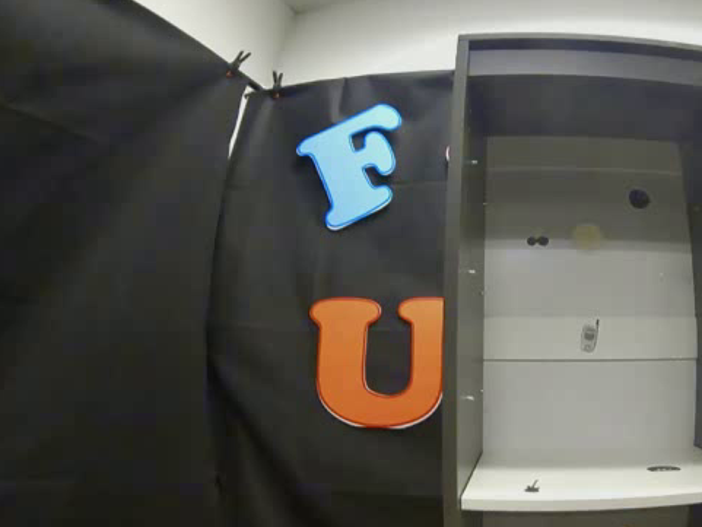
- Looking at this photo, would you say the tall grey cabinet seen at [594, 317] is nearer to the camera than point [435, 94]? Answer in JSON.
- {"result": true}
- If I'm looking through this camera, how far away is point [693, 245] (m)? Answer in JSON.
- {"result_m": 0.590}
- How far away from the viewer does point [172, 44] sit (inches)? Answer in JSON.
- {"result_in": 39.1}
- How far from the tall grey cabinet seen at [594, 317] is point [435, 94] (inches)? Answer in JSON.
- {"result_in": 31.1}
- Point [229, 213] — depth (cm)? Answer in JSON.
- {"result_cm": 108.6}
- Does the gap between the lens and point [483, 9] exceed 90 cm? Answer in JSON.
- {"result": true}
